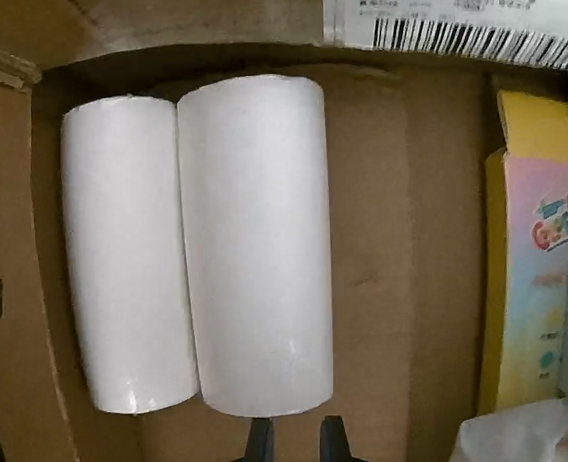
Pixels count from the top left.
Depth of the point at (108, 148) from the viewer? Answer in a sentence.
Seen from the camera, the point at (108, 148) lies at a depth of 121 millimetres.
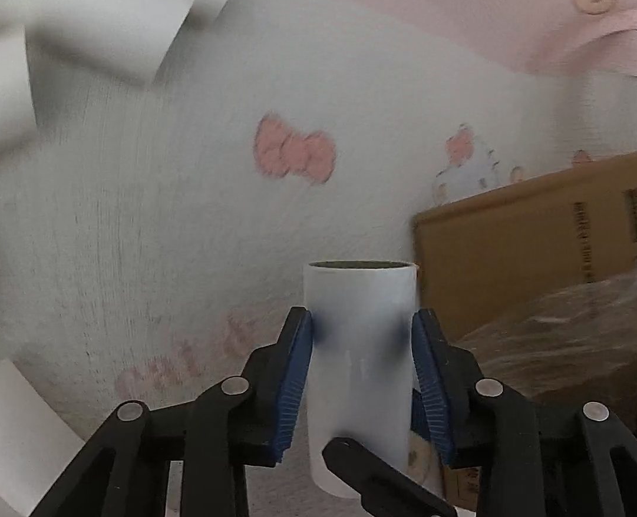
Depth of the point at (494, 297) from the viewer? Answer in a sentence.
Seen from the camera, the point at (494, 297) lies at a depth of 195 millimetres.
